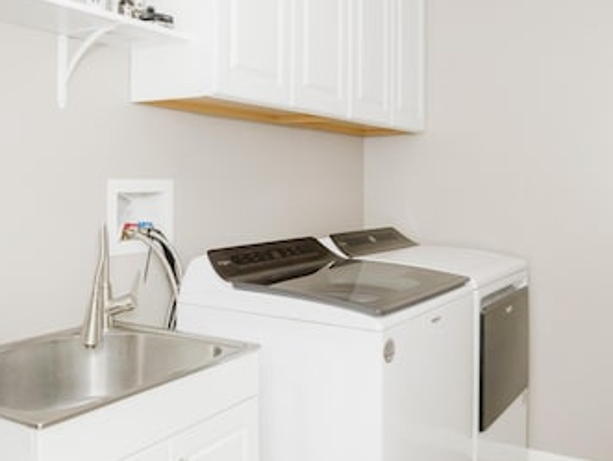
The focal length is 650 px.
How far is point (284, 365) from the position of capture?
6.08ft

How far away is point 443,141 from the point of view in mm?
3131

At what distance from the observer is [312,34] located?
224 cm

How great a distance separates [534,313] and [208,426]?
6.14 ft

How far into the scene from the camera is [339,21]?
7.85 ft

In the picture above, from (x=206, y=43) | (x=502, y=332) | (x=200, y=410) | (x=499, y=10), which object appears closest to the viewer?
(x=200, y=410)

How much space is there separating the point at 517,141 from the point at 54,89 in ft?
6.58

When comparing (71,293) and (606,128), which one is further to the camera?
(606,128)

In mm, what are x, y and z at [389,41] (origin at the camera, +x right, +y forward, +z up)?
(360, 2784, 816)

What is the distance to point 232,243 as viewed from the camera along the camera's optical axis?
246 cm

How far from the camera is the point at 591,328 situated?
2.81 meters

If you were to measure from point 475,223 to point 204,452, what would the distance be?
6.31ft

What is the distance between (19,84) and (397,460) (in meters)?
1.41

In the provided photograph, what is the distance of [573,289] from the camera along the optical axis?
285 cm

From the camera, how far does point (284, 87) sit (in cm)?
211

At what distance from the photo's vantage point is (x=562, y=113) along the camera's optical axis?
9.27 feet

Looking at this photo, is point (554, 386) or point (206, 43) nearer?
point (206, 43)

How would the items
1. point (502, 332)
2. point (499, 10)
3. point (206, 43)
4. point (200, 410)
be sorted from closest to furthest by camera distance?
1. point (200, 410)
2. point (206, 43)
3. point (502, 332)
4. point (499, 10)

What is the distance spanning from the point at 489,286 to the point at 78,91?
1568mm

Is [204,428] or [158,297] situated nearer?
[204,428]

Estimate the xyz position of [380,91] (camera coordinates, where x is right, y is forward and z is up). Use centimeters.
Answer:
(31, 272, 58)

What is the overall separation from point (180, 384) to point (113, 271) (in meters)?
0.63

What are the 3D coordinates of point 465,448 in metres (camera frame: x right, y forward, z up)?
(0.54, 2.24, -0.74)
